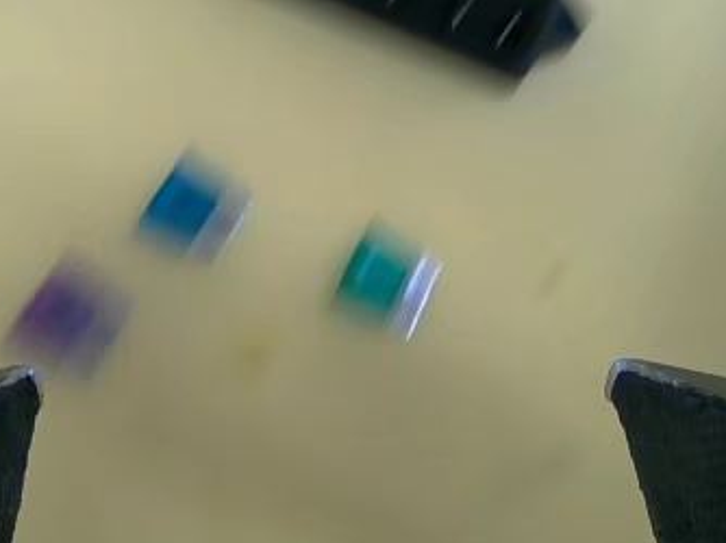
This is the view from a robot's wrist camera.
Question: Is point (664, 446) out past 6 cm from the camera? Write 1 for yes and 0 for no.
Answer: 1

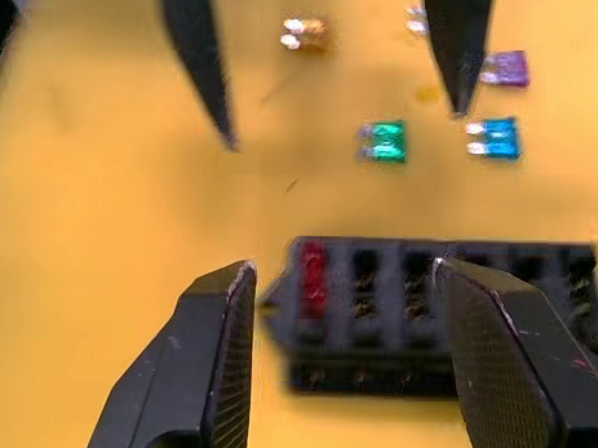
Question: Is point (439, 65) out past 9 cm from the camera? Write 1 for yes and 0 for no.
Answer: 1

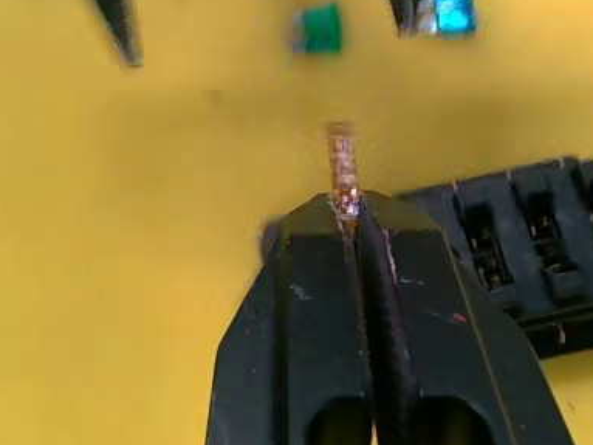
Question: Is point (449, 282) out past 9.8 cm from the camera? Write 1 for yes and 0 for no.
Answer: 0

